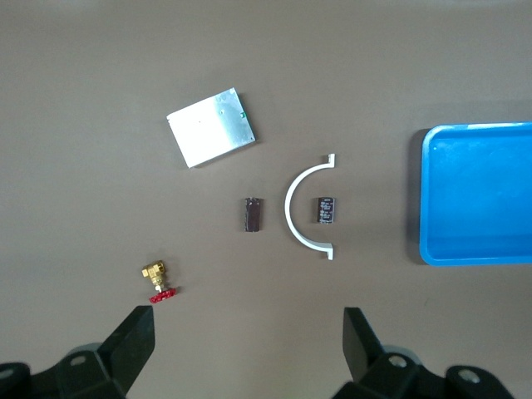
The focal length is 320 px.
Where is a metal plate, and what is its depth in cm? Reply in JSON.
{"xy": [211, 128], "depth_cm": 56.9}
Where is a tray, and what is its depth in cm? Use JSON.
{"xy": [475, 220], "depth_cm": 62.6}
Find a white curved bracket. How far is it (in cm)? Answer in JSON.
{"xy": [326, 247], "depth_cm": 61.5}
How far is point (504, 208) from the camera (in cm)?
62.3
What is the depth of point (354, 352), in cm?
13.0
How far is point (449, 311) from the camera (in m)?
0.65
